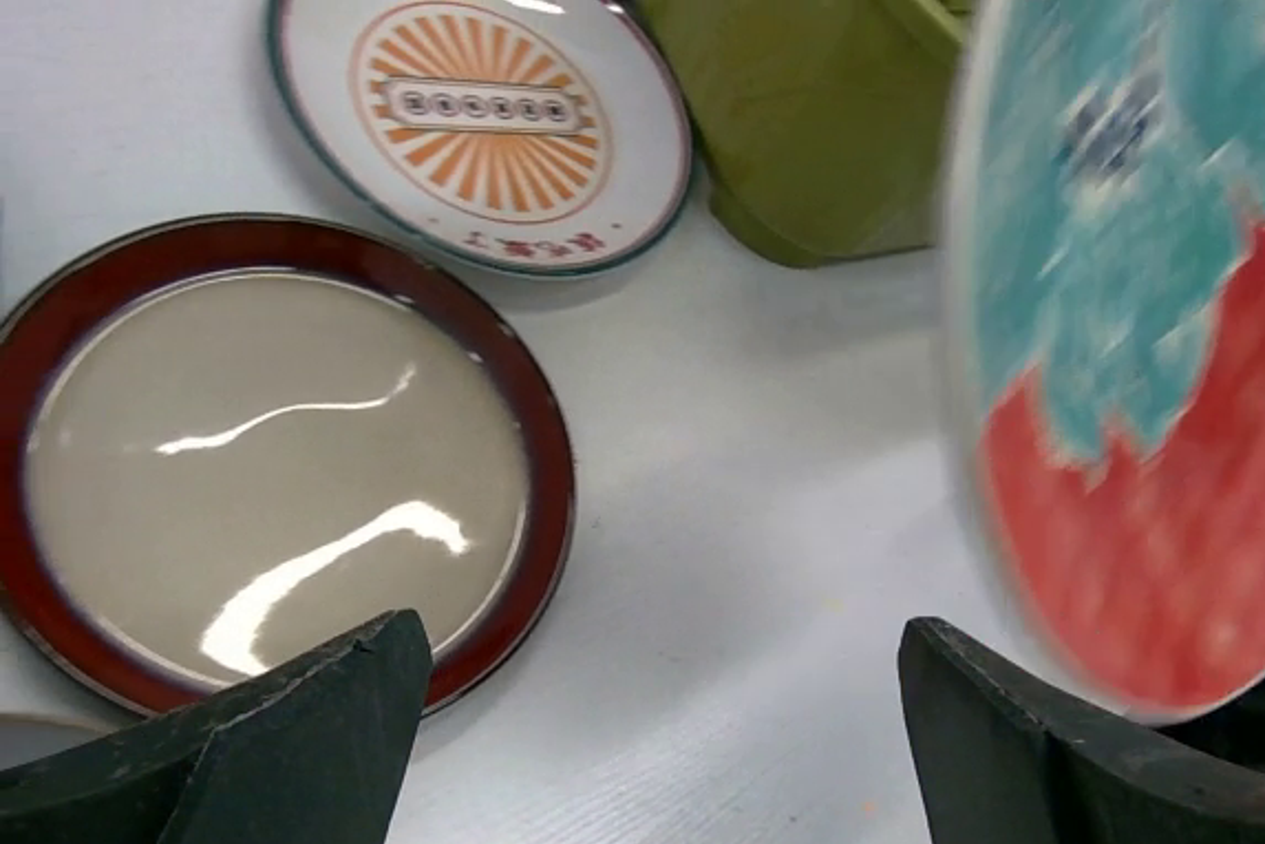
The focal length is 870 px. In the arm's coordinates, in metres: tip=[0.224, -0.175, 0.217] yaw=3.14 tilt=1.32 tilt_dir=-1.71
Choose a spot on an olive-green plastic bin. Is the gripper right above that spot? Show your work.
Olive-green plastic bin: pixel (817, 96)
Spot straight below the gripper: (416, 771)
Gap right in the image ≈ 0.112 m
Gap up in the image ≈ 0.279 m
Image right, in the arm's axes = (cos(yaw), sin(yaw)) = (cos(3.14), sin(3.14)) = (-1.000, 0.002)
Image up, in the arm's axes = (-sin(yaw), cos(yaw)) = (-0.002, -1.000)
Move = gap right × image right + gap up × image up = 0.112 × (-1.000, 0.002) + 0.279 × (-0.002, -1.000) = (-0.113, -0.279) m
Target = tip + move = (0.224, -0.175) + (-0.113, -0.279) = (0.111, -0.454) m
Distance to move = √((-0.113)² + (-0.279)²) = 0.301 m
Lined up (within 0.02 m)? 0.301 ≥ 0.02, so no
